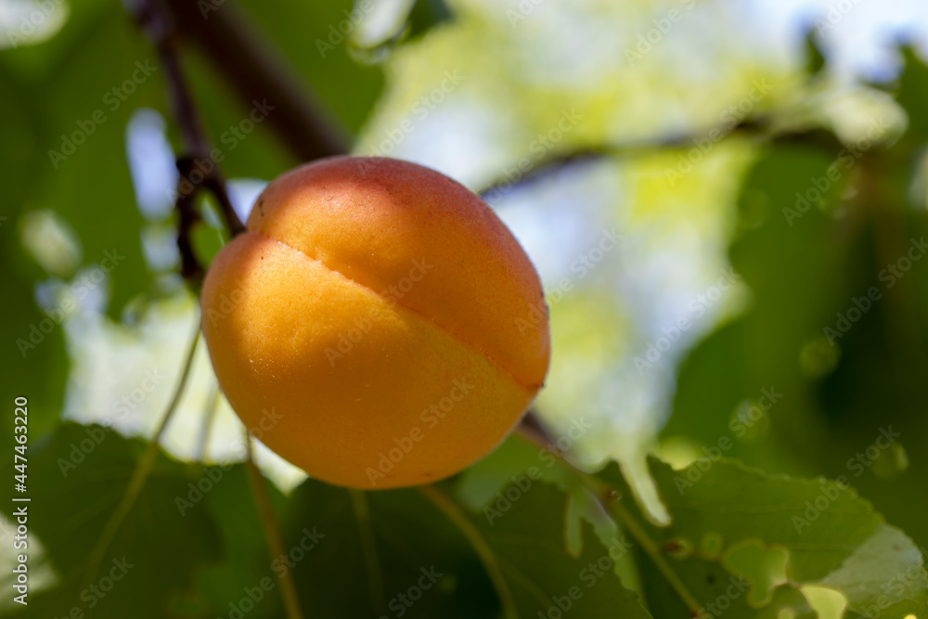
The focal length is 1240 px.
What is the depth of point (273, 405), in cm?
16.2
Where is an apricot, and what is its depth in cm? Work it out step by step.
Location: (375, 324)
Edge pixels: (227, 246), (528, 405)
Size in the image = √((528 − 227)² + (405 − 246)²) = 340 px
Real size ≈ 4.5 cm
Distance from the camera = focal length × real size / size in the image = 1240 × 4.5 / 340 = 16.4 cm
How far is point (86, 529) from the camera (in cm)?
19.2
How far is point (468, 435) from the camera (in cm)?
16.5
